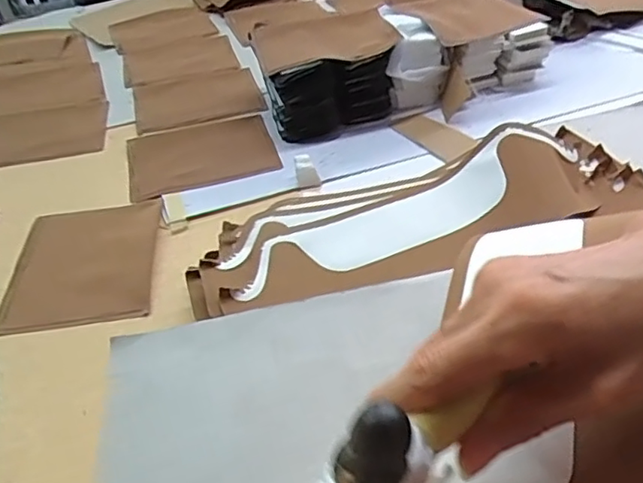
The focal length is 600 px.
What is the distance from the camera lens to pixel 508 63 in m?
0.829

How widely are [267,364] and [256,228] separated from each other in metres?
0.260

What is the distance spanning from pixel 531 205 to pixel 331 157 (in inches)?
9.95

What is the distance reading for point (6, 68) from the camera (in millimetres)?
1062

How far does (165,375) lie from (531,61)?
27.58 inches

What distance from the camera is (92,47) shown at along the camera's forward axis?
111.4 cm

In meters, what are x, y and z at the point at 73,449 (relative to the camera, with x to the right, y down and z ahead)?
(-0.187, 0.157, 0.454)

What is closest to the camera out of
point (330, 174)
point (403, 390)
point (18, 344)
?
point (403, 390)

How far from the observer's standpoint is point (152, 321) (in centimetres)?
54.6

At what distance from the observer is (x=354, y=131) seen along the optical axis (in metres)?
0.792

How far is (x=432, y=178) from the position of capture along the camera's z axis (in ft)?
2.105

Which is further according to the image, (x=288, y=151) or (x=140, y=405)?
(x=288, y=151)

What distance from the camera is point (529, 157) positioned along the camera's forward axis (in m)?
0.595

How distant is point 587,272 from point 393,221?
0.381 meters

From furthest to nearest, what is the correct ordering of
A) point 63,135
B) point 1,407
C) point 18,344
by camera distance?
point 63,135 → point 18,344 → point 1,407

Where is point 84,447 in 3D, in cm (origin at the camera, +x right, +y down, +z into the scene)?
(-17.8, 15.5, 45.3)

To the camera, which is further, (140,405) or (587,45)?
(587,45)

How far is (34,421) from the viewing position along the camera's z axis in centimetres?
47.9

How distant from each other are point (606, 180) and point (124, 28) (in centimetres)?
94.1

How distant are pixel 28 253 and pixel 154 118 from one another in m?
0.293

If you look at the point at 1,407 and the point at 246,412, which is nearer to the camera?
the point at 246,412

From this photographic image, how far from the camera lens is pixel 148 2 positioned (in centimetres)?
124.5

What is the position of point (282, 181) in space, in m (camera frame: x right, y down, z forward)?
(-0.045, -0.070, 0.706)
